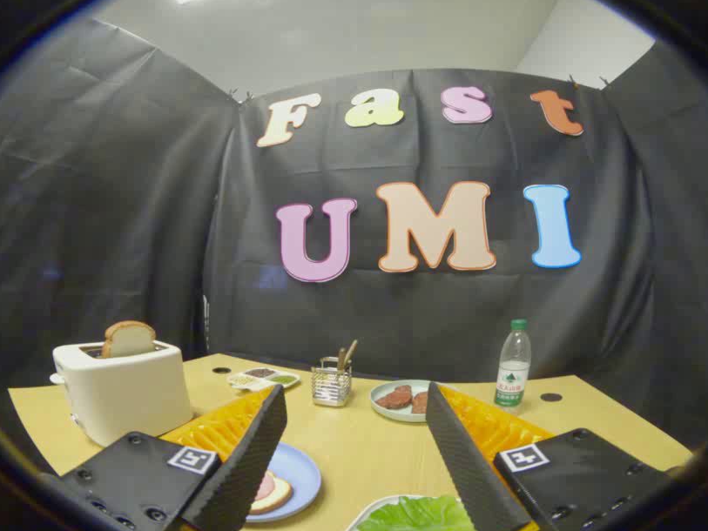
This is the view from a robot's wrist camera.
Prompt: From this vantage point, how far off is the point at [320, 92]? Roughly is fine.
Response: I'd estimate 111 centimetres.

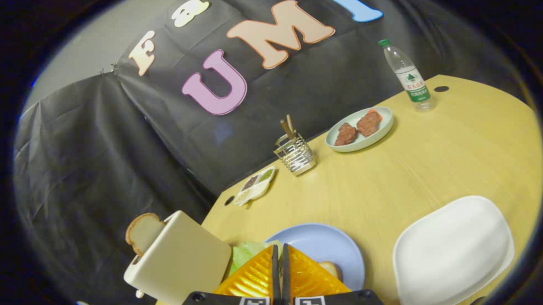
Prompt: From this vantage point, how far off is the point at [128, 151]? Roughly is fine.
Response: I'd estimate 71 centimetres.

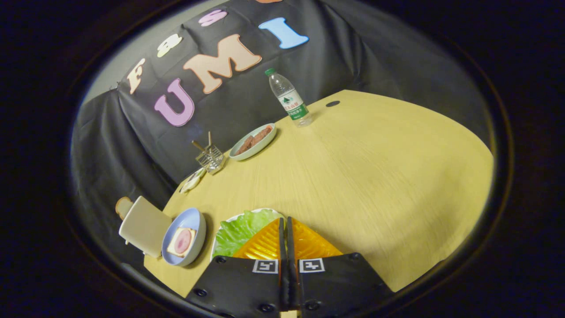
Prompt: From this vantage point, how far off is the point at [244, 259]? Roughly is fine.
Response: I'd estimate 7 centimetres.

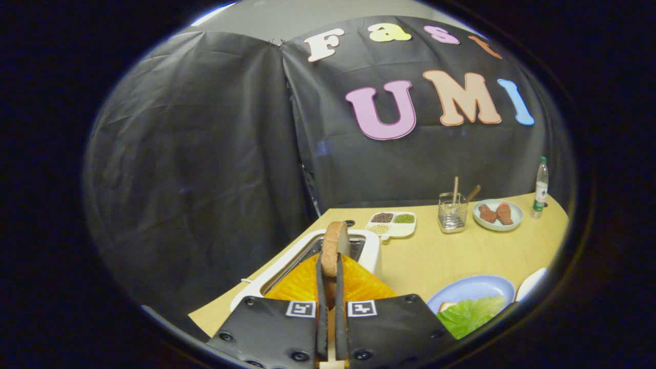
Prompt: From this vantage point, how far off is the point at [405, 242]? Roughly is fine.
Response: I'd estimate 42 centimetres.

